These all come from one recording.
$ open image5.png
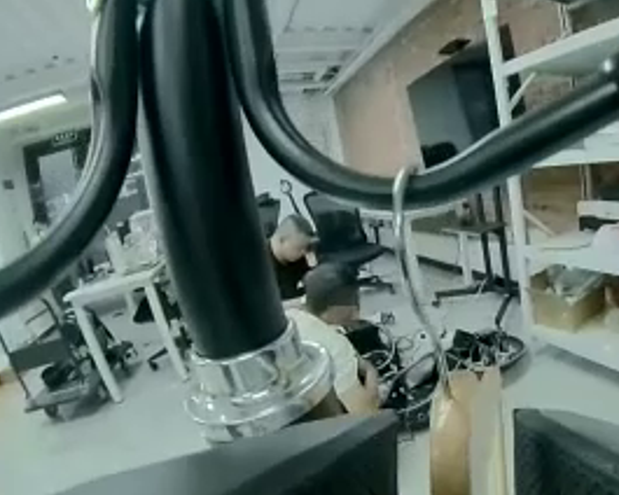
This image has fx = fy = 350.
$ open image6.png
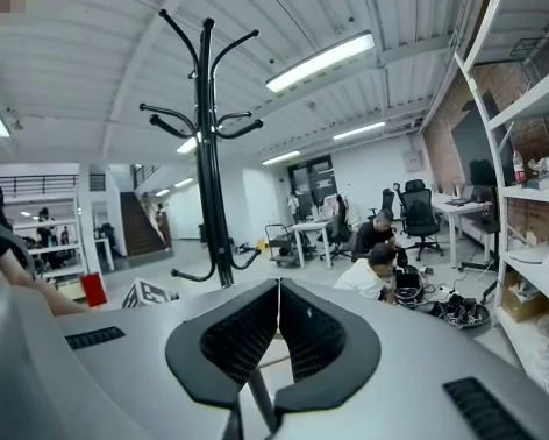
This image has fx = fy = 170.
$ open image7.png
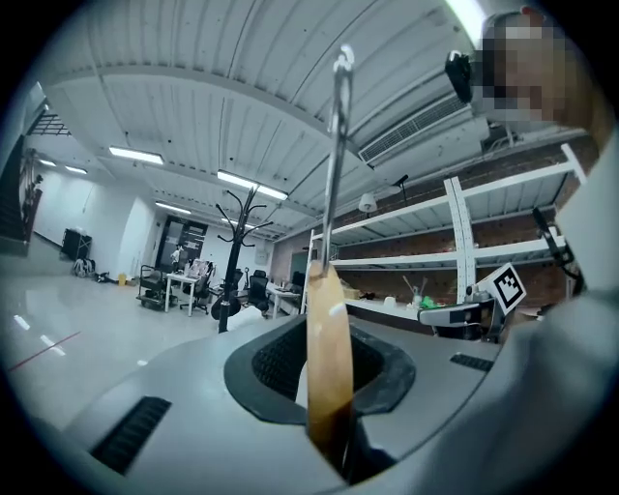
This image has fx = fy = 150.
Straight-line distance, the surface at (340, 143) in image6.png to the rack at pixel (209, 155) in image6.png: 4.8 metres.
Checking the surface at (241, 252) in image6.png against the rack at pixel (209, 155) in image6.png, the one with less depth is the rack at pixel (209, 155) in image6.png.
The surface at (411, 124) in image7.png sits 1.0 metres from the camera.
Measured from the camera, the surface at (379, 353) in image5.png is 2.0 metres away.
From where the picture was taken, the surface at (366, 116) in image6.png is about 3.3 metres away.
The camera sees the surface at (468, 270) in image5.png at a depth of 2.7 metres.
